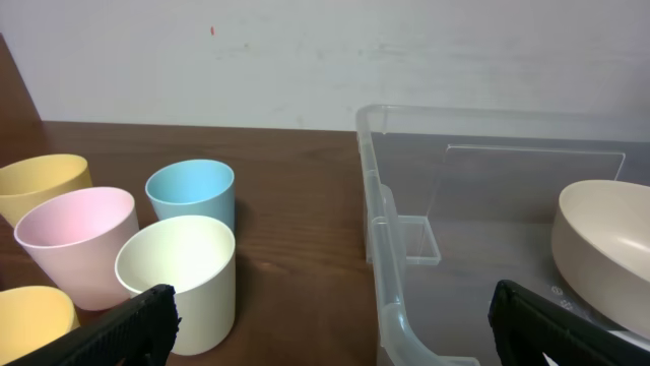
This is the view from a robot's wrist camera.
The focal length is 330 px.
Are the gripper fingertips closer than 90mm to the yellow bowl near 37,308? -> No.
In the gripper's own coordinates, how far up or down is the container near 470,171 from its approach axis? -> Down: 7.1cm.
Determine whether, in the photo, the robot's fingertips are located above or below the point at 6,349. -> Above.
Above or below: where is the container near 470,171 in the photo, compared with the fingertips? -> Above.
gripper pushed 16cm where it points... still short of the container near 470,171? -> Yes.
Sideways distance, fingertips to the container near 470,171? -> Right: 15.4cm.
